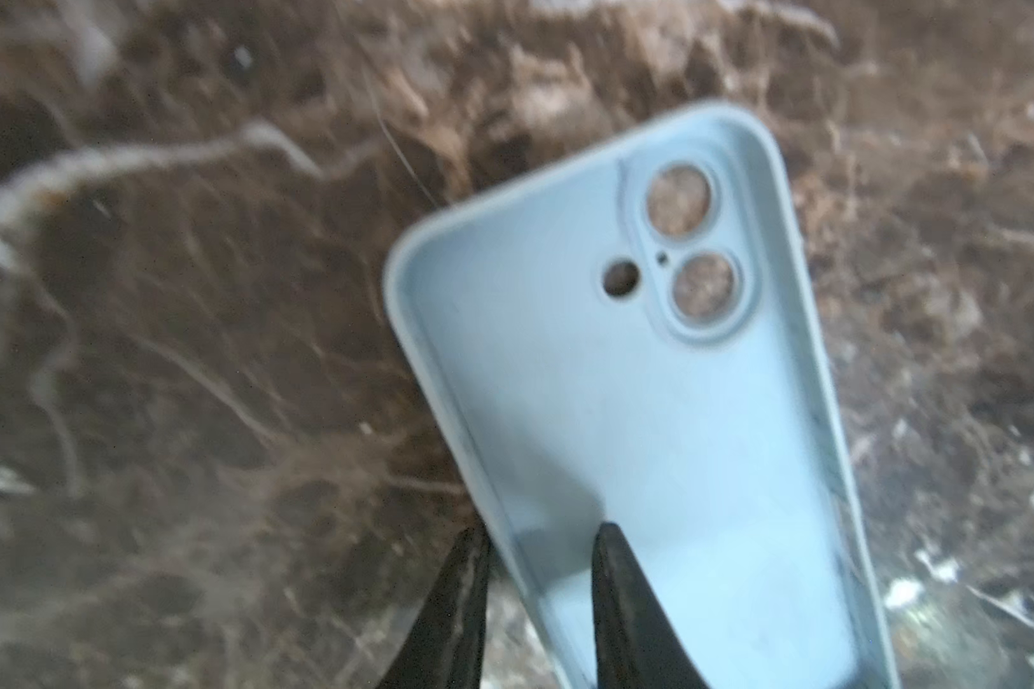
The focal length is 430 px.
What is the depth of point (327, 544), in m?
0.094
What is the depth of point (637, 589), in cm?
7.3
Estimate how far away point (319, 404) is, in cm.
8.8
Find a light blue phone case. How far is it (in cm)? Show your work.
Pixel: (635, 417)
Edges: (460, 470), (832, 388)
Size in the image = √((832 − 460)² + (470 − 388)²) = 381 px
True size ≈ 8.6 cm
Depth = focal length × true size / size in the image = 430 × 8.6 / 381 = 9.7 cm
